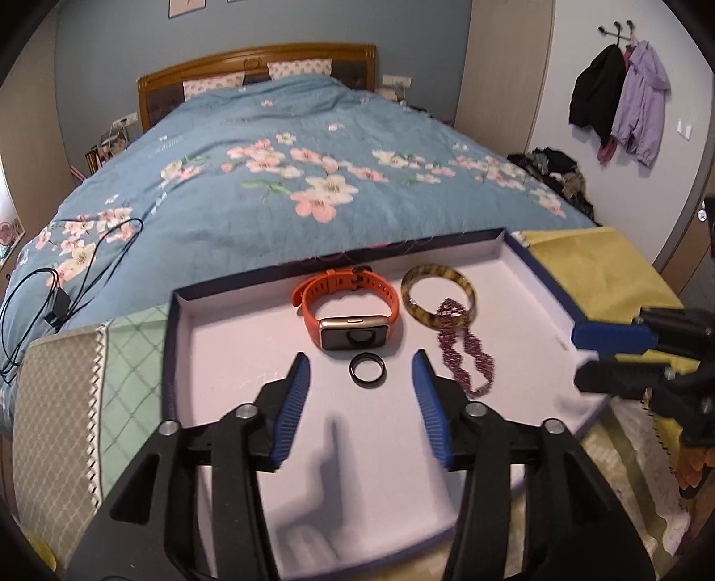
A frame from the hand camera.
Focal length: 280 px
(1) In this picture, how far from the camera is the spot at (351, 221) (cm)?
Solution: 40.1 centimetres
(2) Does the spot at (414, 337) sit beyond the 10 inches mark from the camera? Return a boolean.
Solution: false
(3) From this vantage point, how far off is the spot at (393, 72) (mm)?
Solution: 1731 millimetres
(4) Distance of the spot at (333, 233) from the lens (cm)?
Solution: 38.3 centimetres
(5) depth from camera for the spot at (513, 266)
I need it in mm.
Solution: 244 millimetres
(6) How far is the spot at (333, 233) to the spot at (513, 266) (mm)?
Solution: 242 millimetres
